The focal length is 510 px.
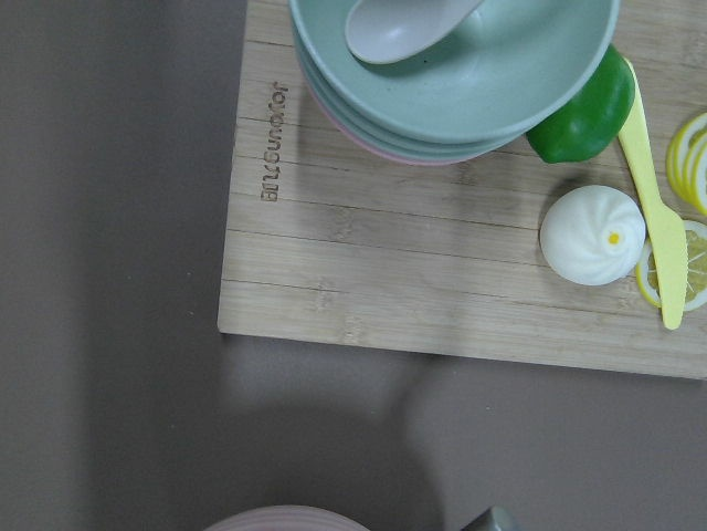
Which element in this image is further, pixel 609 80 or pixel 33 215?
pixel 33 215

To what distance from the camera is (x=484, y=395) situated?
0.35 m

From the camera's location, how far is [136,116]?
31.8 centimetres

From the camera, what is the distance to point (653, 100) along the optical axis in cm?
32.0

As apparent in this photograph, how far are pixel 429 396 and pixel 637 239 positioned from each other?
0.530 feet

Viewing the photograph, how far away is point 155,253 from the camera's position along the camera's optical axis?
32.7cm

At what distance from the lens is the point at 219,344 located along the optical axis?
0.34 metres

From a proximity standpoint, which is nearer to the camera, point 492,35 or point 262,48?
point 492,35

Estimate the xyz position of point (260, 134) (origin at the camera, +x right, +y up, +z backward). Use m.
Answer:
(-0.057, 0.078, -0.307)

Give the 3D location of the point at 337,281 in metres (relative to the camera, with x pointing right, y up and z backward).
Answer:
(-0.011, -0.011, -0.319)

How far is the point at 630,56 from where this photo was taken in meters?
0.32

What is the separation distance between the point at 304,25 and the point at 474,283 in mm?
188

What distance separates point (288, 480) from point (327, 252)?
0.16 metres

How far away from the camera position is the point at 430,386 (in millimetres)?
345

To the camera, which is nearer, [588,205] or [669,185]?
[588,205]

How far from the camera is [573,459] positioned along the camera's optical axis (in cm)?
35.6

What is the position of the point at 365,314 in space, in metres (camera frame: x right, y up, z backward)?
(0.006, -0.032, -0.322)

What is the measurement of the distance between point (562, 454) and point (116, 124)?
368 millimetres

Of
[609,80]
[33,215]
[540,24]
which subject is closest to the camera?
[540,24]

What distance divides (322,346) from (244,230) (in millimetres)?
92

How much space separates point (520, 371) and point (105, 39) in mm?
341

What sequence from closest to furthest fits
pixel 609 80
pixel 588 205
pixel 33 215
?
pixel 609 80, pixel 588 205, pixel 33 215

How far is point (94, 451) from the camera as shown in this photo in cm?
33.7
